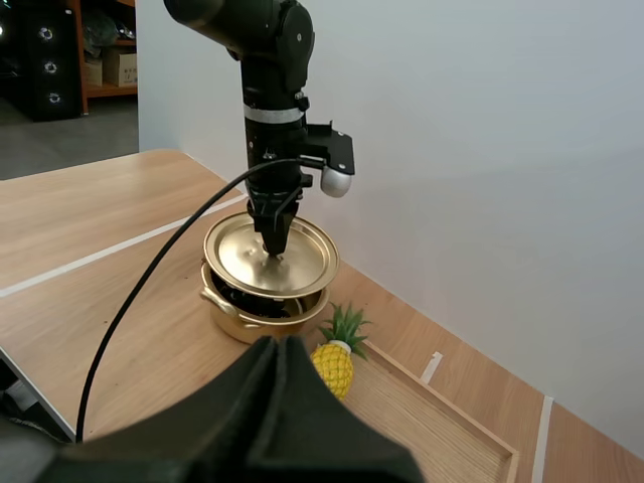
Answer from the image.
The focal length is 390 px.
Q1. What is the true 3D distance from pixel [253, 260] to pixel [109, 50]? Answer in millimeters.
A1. 2359

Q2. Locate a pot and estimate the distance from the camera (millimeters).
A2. [260, 315], 456 millimeters

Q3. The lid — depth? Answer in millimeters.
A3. 483

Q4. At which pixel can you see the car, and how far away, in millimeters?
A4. Not in view

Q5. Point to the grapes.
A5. Not in view

